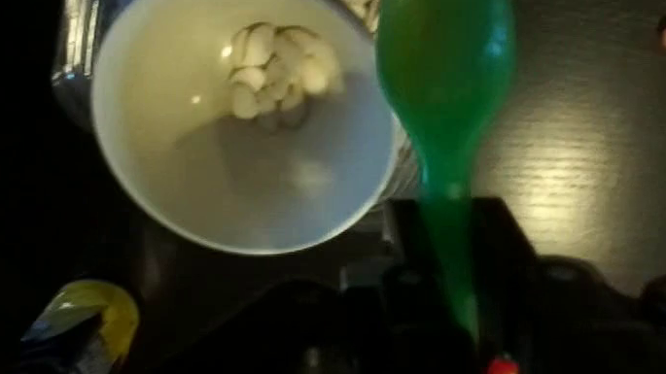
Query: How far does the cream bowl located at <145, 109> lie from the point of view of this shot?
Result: Around 11.0 in
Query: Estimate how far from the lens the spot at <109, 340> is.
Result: Around 17.8 in
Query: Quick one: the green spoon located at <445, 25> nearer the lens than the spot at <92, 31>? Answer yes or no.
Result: Yes
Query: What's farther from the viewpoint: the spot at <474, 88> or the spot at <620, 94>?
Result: The spot at <620, 94>
